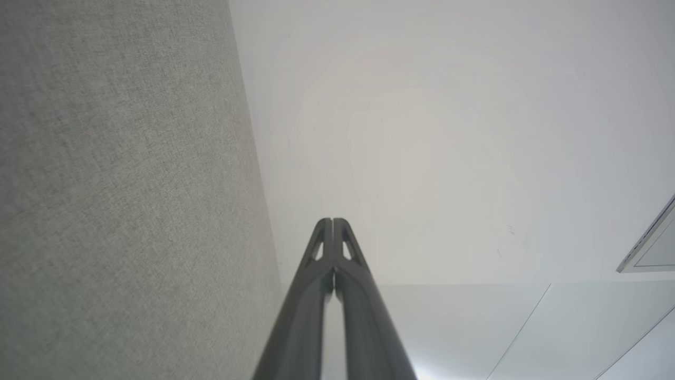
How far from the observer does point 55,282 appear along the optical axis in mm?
120

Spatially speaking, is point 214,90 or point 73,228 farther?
point 214,90

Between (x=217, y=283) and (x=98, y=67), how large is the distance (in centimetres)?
21.3

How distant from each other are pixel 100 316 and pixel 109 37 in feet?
0.530

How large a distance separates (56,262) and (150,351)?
0.331 ft

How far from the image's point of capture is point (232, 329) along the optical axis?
0.997 feet

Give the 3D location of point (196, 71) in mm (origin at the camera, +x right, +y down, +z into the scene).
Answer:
(-127, -102, 236)

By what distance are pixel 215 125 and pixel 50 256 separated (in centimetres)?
17.6

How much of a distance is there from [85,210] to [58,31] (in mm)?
89

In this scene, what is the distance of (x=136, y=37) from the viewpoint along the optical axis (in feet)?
0.533

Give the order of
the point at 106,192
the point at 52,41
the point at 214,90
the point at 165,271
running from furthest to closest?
the point at 214,90 → the point at 165,271 → the point at 106,192 → the point at 52,41

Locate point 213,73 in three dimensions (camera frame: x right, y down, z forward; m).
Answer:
(-0.127, -0.114, 0.269)

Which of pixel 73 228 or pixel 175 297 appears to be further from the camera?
pixel 175 297

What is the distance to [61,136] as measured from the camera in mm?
120

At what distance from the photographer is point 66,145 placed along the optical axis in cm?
12.3

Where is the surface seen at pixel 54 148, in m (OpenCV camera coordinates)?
(-0.134, -0.017, 0.117)

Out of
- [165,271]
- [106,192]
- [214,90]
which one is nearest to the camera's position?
[106,192]

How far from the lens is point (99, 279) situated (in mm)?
143

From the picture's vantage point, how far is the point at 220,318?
27.4cm

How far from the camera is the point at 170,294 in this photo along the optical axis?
7.77 inches

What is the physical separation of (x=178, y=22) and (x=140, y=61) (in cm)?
6.6

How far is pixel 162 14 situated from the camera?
0.614 ft

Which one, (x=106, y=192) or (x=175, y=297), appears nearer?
(x=106, y=192)
